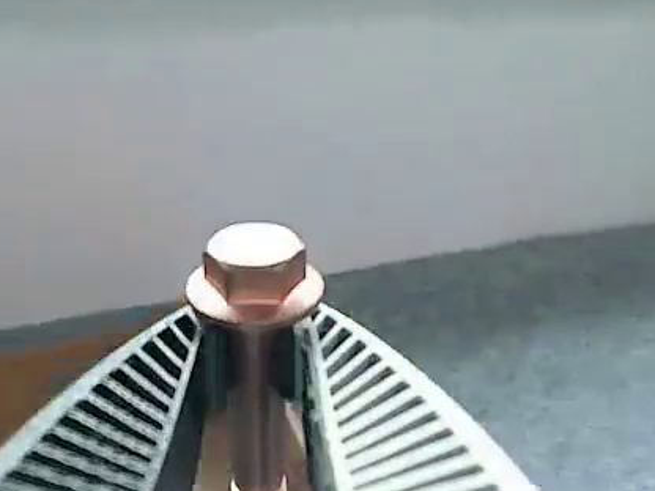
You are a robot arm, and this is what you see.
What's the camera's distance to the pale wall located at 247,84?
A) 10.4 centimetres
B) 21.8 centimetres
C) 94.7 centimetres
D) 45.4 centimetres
D
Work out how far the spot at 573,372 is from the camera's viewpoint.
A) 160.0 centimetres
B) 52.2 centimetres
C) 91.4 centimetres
B
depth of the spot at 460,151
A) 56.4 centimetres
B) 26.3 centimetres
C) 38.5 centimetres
A
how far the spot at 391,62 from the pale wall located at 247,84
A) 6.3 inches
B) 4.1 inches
B
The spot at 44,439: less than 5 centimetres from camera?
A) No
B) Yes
A
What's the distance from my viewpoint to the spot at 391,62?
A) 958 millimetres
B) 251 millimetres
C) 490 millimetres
C
